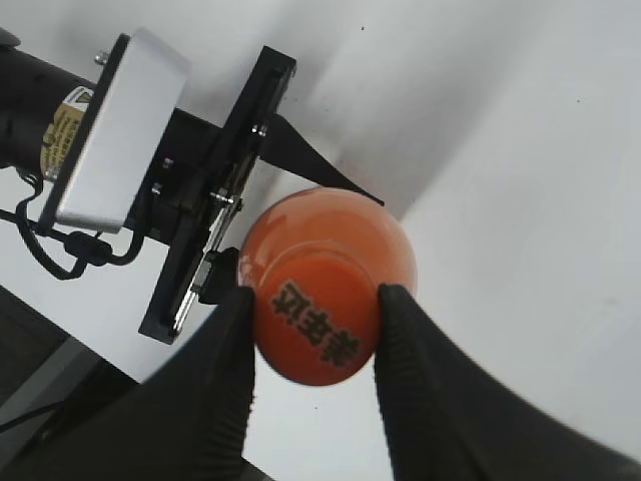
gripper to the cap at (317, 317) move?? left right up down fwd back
Left: 0.0cm / up: 1.1cm / back: 1.2cm
